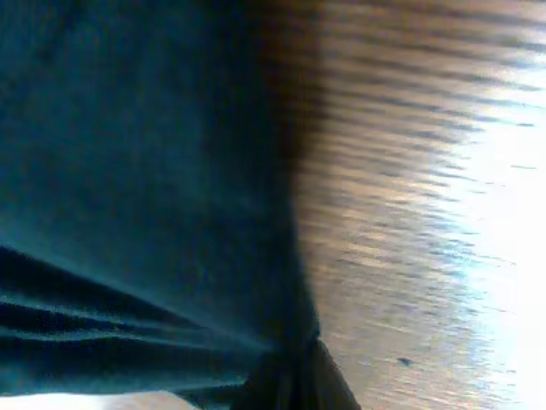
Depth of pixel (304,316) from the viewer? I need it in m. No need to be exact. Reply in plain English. 0.09 metres, roughly.
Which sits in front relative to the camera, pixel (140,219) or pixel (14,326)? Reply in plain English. That's pixel (140,219).
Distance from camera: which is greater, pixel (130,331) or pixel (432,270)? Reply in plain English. I'd go with pixel (130,331).
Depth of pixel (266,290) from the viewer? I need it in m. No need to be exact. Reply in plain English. Roughly 0.08 metres.
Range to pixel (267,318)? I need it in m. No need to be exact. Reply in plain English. Looks like 0.09 metres.
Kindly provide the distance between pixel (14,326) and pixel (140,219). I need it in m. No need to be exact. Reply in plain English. Around 0.06 metres.
